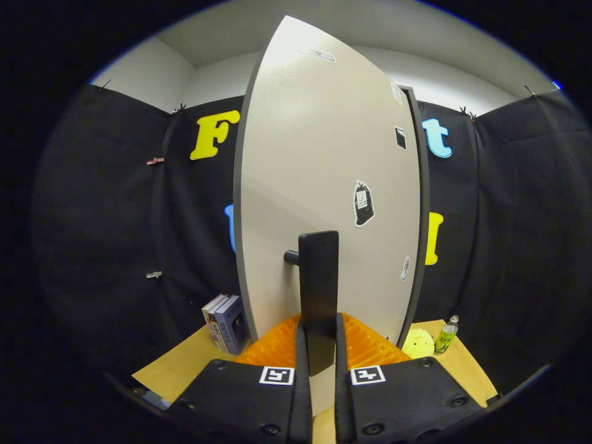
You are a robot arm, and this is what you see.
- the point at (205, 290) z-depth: 88 cm
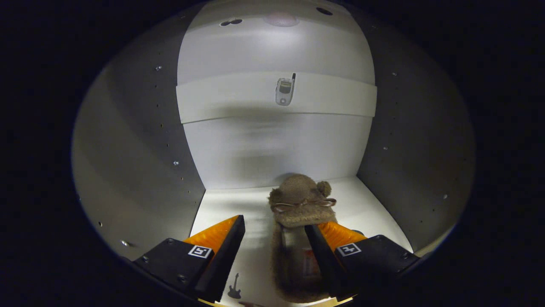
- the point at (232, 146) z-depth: 22 cm
